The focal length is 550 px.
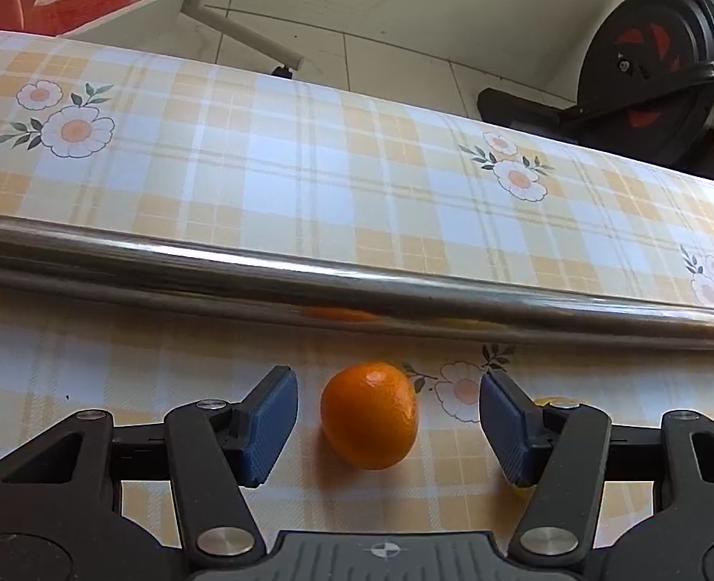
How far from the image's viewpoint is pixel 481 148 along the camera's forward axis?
349 millimetres

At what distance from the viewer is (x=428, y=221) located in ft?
0.949

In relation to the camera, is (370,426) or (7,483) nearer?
(7,483)

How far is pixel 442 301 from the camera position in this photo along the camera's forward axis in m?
0.226

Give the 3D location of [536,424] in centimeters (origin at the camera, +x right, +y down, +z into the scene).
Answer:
(3.5, 2.7, 10.1)

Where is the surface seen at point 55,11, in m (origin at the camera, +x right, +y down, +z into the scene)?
(-0.447, -0.393, 0.635)

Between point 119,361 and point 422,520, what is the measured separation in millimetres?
129

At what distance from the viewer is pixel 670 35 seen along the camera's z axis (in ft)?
3.108

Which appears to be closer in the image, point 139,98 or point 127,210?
point 127,210

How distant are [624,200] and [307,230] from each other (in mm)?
253

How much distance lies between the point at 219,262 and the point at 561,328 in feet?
0.520

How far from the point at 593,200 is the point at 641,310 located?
0.122 metres

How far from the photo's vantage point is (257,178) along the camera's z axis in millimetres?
267

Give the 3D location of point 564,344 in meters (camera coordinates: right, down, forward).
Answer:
(0.104, 0.028, 0.262)

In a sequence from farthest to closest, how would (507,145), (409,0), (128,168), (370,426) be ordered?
1. (409,0)
2. (507,145)
3. (128,168)
4. (370,426)

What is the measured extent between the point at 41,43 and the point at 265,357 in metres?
0.248

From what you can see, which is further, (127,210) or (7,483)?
(127,210)

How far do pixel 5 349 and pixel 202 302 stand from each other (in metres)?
0.082

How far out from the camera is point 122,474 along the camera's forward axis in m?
0.092

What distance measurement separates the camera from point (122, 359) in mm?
194

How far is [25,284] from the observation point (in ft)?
0.600

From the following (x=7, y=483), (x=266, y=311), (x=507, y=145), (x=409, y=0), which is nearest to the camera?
(x=7, y=483)

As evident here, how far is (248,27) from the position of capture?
113.8cm
